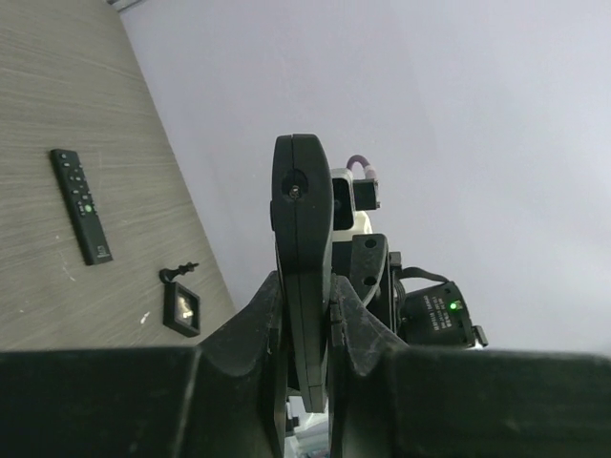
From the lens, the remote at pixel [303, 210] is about 9.3 cm away.
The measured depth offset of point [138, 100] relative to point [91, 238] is 25.6 cm.
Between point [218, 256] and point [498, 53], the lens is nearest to point [498, 53].
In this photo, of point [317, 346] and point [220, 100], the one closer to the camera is point [317, 346].
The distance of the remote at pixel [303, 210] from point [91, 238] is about 50.4 cm.
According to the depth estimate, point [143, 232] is 65.2 cm from the camera.
